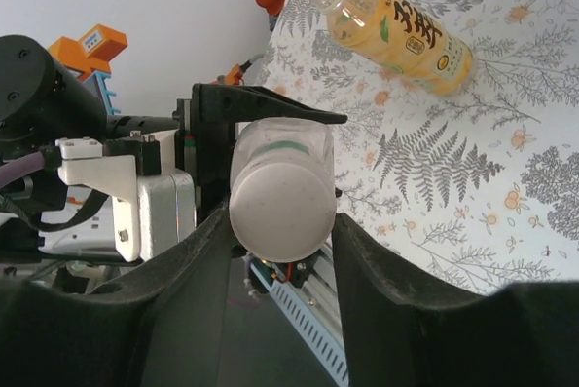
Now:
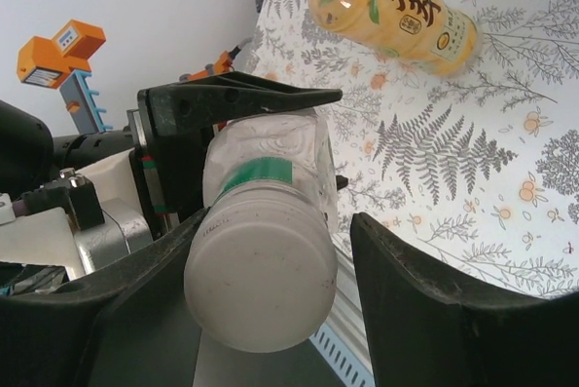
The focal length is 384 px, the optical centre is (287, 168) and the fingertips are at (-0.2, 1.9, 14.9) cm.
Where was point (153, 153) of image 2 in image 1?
[195, 134]
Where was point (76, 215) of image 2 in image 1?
[142, 164]
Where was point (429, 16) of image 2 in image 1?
[432, 39]
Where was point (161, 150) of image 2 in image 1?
[202, 133]
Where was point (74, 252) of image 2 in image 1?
[134, 192]
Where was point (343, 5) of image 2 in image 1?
[358, 24]
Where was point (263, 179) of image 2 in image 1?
[288, 148]
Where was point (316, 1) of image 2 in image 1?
[334, 19]
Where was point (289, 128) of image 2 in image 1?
[306, 127]
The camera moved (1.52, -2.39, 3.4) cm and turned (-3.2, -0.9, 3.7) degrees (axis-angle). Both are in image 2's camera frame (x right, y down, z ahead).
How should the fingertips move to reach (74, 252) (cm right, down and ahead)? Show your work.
In image 1: (134, 192)
Lens distortion: small
Corrected for the turn = (134, 192) rotated by (3.2, 0.9, -3.7) degrees = (142, 180)
Shift in y = 180 − 252 = -72 px
Pixels from centre = 180 − 168 = 12 px
Depth = (focal length × move down − pixels from centre × move ahead) / shift = (384 × (-2.39) − 12 × 3.4) / (-72) = (-917.76 − 40.8) / (-72) = -958.56 / (-72) = 13.3 cm
Right of the camera = (x − centre x) × depth / focal length = (74 − 287) × 13.3 / 384 = -7.4 cm
Down from the camera = (y − centre y) × depth / focal length = (252 − 168) × 13.3 / 384 = 2.9 cm
From the fingertips = (right, down, depth) − fingertips = (-7.4, 2.9, 13.3) − (-0.2, 1.9, 14.9) = (-7.2, 1.0, -1.6) cm
Between the fingers? no
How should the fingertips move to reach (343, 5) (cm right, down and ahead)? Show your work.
In image 1: (358, 24)
Lens distortion: small, but the point shifts too little to triangulate reliably
Depth by eye ≈ 27.4 cm
Right of the camera = (x − centre x) × depth / focal length = (343 − 287) × 27.4 / 384 = 4.0 cm
Down from the camera = (y − centre y) × depth / focal length = (5 − 168) × 27.4 / 384 = -11.6 cm
From the fingertips = (right, down, depth) − fingertips = (4.0, -11.6, 27.4) − (-0.2, 1.9, 14.9) = (4.2, -13.5, 12.5) cm
Between the fingers? no
